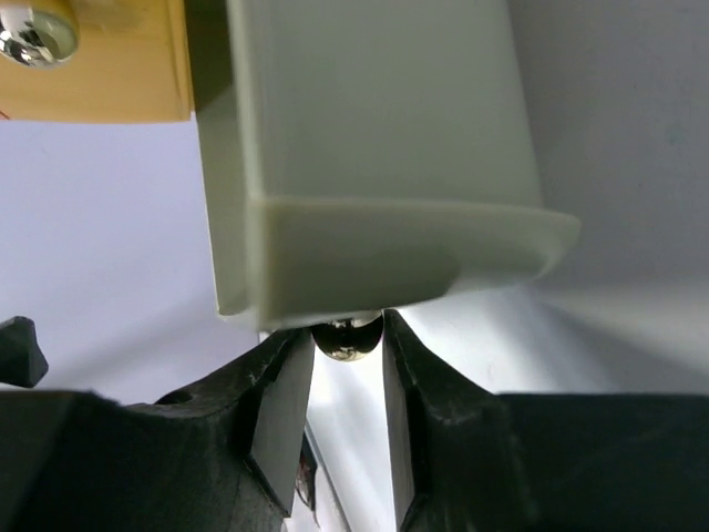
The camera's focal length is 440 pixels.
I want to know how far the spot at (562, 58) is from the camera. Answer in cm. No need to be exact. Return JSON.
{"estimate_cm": 12}
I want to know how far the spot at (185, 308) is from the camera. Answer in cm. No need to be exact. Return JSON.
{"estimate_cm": 79}
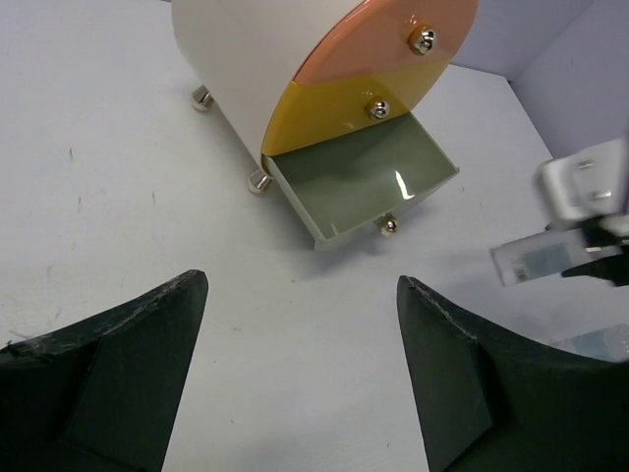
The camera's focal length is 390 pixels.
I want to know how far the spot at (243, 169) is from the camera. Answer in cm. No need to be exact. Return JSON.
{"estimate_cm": 44}
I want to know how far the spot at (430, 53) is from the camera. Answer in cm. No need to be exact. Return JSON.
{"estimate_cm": 34}
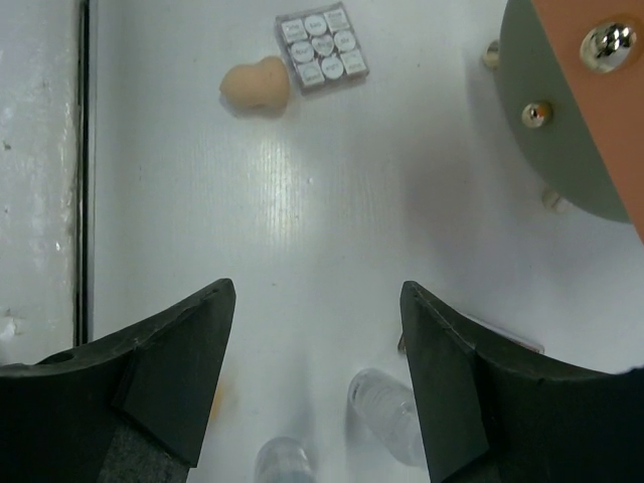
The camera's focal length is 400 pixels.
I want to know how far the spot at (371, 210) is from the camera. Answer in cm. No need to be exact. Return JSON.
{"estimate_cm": 35}
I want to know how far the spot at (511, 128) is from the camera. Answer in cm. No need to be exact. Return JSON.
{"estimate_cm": 38}
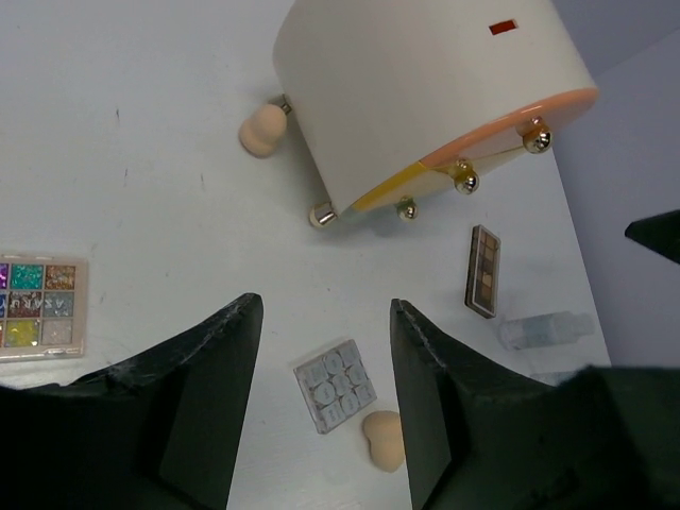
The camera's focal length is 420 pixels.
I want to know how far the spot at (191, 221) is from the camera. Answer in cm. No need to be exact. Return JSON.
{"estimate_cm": 37}
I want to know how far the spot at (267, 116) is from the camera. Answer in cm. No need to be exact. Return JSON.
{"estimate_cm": 38}
